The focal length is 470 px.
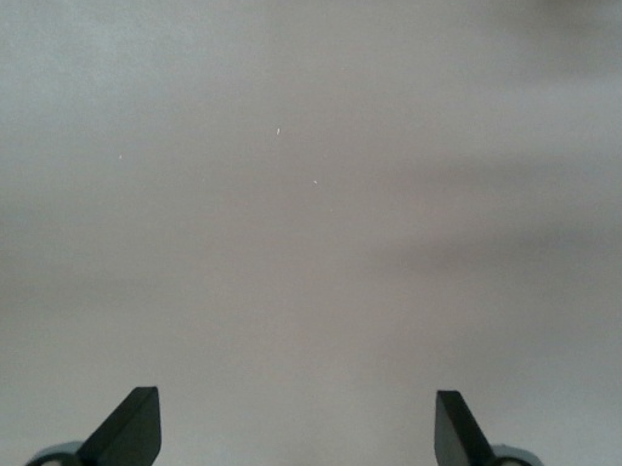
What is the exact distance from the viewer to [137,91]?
49.6cm

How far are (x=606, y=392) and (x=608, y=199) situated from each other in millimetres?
269

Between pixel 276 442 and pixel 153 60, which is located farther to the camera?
pixel 276 442

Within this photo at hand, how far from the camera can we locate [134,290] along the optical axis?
56.8cm

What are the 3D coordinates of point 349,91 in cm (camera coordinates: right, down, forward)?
(4.1, -14.9, 49.2)

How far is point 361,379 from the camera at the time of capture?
602mm

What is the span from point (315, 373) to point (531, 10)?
0.48 metres

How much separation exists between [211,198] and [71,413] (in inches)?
13.92

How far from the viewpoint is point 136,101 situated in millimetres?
499

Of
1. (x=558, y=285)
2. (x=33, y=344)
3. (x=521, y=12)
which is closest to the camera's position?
(x=521, y=12)

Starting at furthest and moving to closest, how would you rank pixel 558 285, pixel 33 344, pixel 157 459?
pixel 157 459 > pixel 33 344 > pixel 558 285

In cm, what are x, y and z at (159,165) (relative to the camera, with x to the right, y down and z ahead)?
(-16.4, -7.4, 52.0)

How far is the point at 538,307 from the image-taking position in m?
0.57

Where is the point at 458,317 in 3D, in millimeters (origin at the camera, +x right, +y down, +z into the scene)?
(182, 104, 572)

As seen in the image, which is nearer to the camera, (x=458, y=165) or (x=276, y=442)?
(x=458, y=165)

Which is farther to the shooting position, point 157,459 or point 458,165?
point 157,459

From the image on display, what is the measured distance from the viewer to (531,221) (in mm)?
532

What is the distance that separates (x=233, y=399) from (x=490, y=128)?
0.46 metres

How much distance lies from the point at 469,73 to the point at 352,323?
0.32 m

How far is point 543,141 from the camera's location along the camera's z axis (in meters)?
0.50

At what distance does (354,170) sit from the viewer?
0.52 meters

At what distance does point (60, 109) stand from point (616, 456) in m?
0.83

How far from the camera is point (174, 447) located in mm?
639
